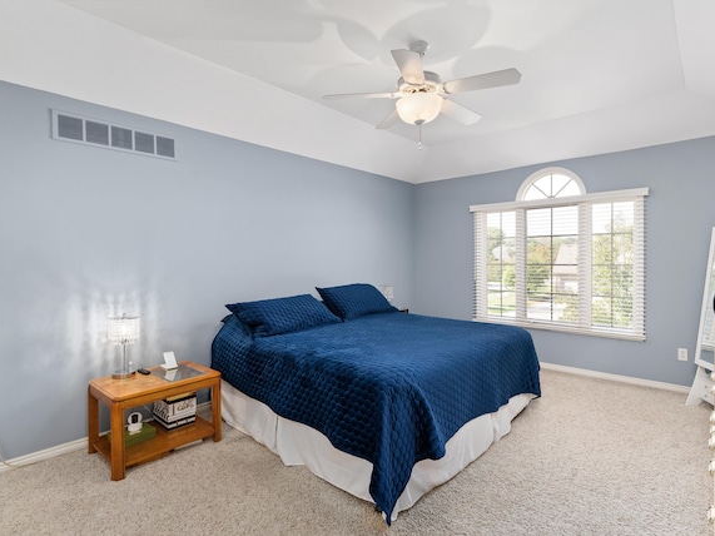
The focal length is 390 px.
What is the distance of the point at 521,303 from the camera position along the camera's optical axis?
4587mm

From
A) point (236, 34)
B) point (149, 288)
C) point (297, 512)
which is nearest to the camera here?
point (297, 512)

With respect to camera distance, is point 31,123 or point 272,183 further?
point 272,183

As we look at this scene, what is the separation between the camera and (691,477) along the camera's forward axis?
7.00 feet

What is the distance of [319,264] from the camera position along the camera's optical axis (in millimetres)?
4257

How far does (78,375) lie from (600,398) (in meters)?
4.13

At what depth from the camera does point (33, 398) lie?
2528mm

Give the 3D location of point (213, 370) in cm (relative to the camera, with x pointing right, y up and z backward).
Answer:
(-108, -77, -298)

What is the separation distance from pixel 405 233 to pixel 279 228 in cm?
208

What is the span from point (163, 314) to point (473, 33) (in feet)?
9.72

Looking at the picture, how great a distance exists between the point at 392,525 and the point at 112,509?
144 cm

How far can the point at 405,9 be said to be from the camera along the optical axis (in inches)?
84.1

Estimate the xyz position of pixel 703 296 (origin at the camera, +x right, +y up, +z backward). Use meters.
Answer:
(3.12, -0.25, -3.36)

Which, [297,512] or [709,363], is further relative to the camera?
[709,363]

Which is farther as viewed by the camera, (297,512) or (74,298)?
(74,298)

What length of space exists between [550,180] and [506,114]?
1.15 metres

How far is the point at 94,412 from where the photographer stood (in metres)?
2.64

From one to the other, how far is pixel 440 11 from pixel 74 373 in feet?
10.6

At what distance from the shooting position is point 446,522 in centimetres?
187

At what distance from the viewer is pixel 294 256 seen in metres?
4.02

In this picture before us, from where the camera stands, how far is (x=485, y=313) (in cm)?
492

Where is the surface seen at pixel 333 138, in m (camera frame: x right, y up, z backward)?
(-0.24, 1.35, -4.04)

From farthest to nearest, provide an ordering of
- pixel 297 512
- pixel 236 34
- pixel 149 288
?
pixel 149 288 → pixel 236 34 → pixel 297 512
